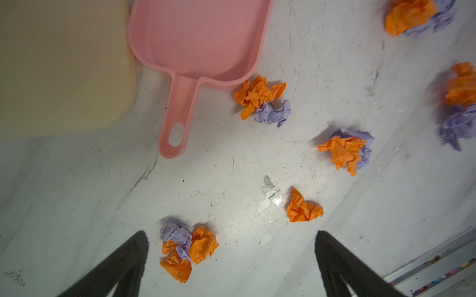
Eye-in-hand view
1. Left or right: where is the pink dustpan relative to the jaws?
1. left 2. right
1. left
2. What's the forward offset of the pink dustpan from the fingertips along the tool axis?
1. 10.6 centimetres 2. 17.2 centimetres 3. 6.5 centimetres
2. 17.2 centimetres
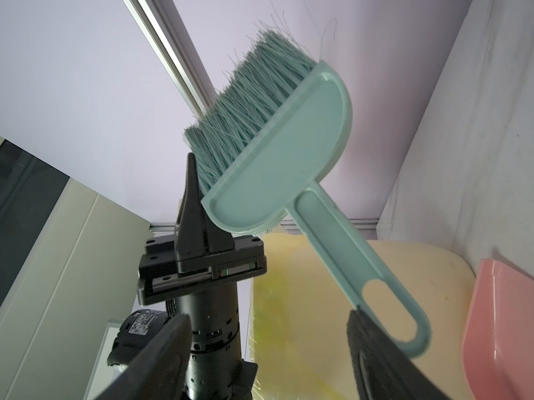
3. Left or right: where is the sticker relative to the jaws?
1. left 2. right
1. left
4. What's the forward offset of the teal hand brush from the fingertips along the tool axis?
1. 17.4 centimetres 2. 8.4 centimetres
2. 8.4 centimetres
